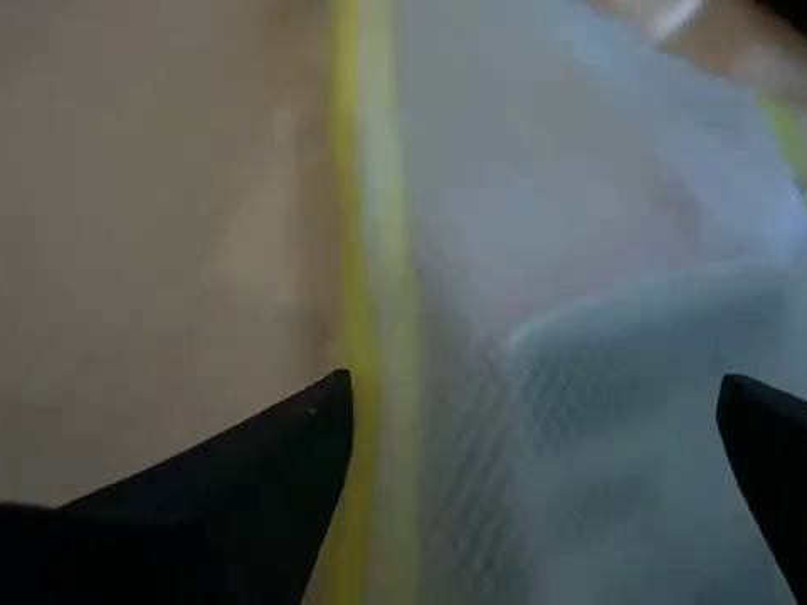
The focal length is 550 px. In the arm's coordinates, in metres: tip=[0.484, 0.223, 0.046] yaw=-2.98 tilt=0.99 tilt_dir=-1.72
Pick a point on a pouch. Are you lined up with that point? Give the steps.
Pouch: pixel (616, 336)
Where the gripper would land if it went straight down: (451, 456)
Offset right in the picture ~ 0.058 m
Offset up in the picture ~ 0.048 m
Picture right, in the arm's axes = (cos(yaw), sin(yaw)) = (cos(-2.98), sin(-2.98)) = (-0.987, -0.161)
Picture up, in the arm's axes = (-sin(yaw), cos(yaw)) = (0.161, -0.987)
Move = offset right * picture right + offset up * picture up = 0.058 * (-0.987, -0.161) + 0.048 * (0.161, -0.987) = (-0.050, -0.057) m
New position = tip + move = (0.484, 0.223) + (-0.050, -0.057) = (0.434, 0.166) m
Distance to move = sqrt((-0.050)**2 + (-0.057)**2) = 0.076 m
Lined up (within 0.02 m)? 0.076 >= 0.02, so no
